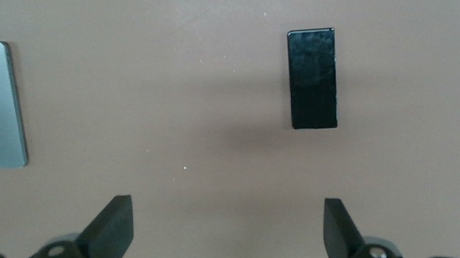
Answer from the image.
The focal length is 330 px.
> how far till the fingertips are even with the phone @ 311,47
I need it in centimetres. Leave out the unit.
34.9
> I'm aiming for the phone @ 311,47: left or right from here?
right
